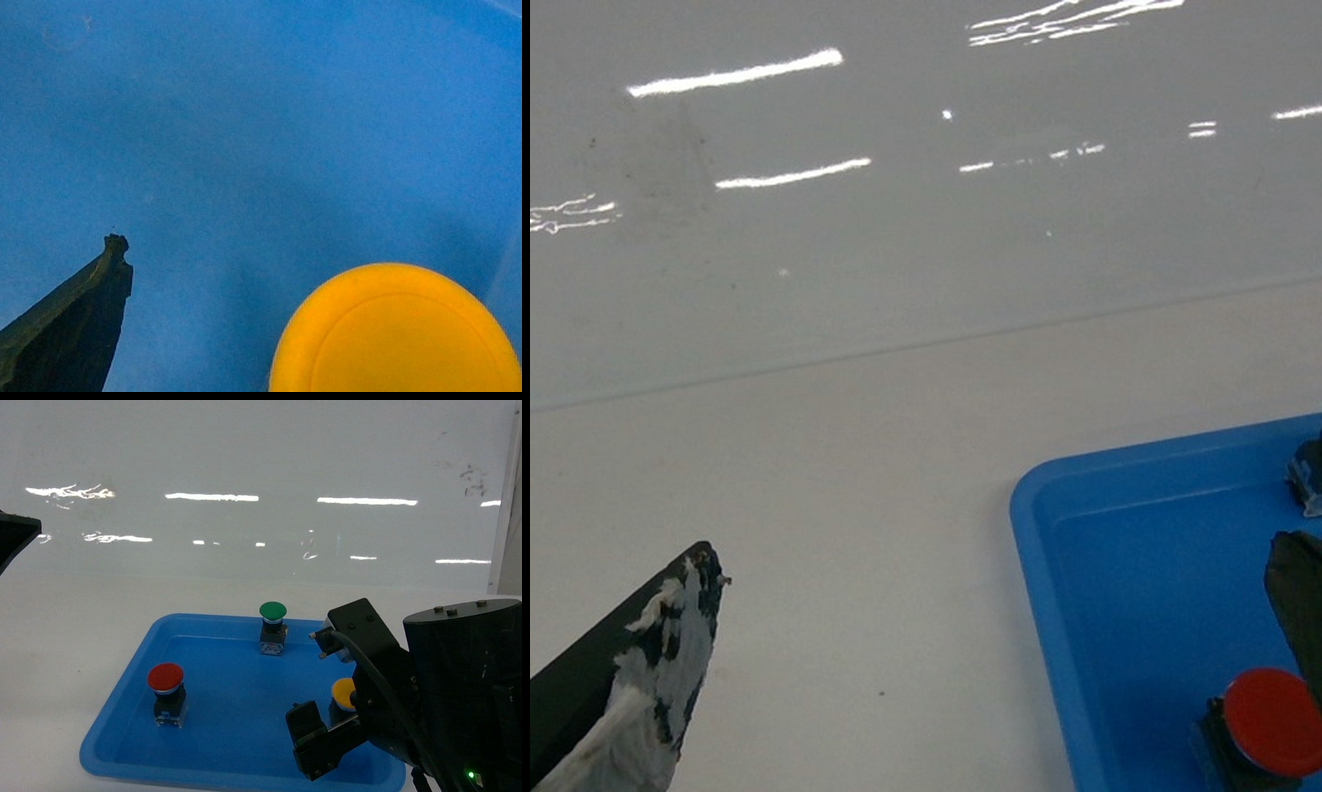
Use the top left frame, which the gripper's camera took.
gap fingertips the yellow button at (398, 355) = 30 mm.
